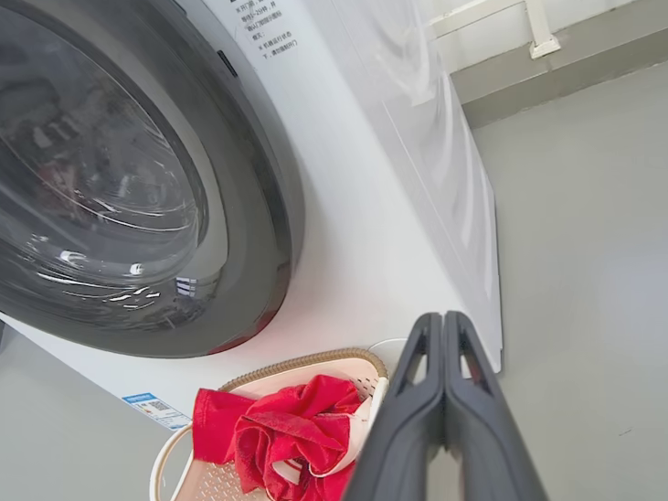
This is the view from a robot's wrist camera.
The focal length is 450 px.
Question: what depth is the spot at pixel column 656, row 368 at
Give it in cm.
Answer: 47.7 cm

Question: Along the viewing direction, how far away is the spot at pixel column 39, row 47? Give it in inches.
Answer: 16.2 in

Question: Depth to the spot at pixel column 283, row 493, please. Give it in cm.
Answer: 56.5 cm

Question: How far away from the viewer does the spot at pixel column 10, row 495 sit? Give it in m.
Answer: 1.064 m

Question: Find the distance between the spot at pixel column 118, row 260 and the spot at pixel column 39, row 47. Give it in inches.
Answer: 9.6 in

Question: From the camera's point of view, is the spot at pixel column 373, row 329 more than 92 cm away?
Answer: No

